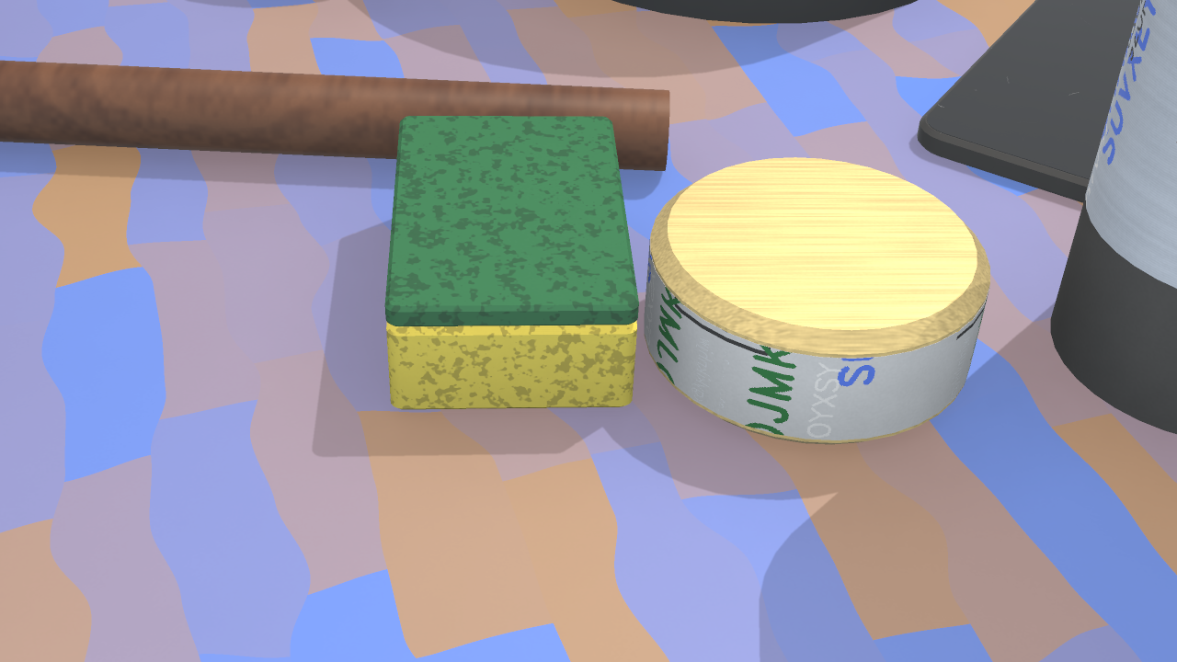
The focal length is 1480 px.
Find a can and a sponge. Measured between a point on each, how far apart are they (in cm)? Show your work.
Can: at (814, 300), depth ≈ 34.7 cm
Sponge: at (509, 266), depth ≈ 35.8 cm
Difference in the image plane ≈ 7.3 cm
Depth difference = 35.8 - 34.7 = 1.1 cm
Distance = √(difference in the image plane² + depth difference²) = √(7.3² + 1.1²) = 7.4 cm
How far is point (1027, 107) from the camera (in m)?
0.483
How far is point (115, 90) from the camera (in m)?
0.439
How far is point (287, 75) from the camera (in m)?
0.445
